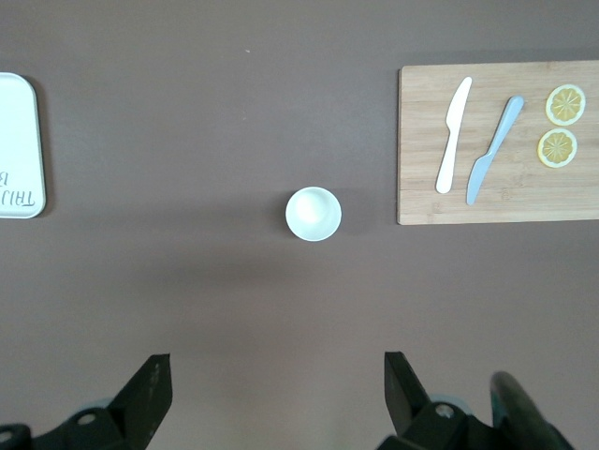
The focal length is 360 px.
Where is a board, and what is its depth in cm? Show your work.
Position in the image: (426, 141)
Opposite edges: (496, 63), (500, 221)
Size in the image = √((500 − 496)² + (221 − 63)²) = 158 px
Real size ≈ 23.7 cm
Distance from the camera = focal length × real size ÷ size in the image = 360 × 23.7 ÷ 158 = 54.0 cm
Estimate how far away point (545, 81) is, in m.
0.53
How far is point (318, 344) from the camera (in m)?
0.62
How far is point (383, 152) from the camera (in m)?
0.57
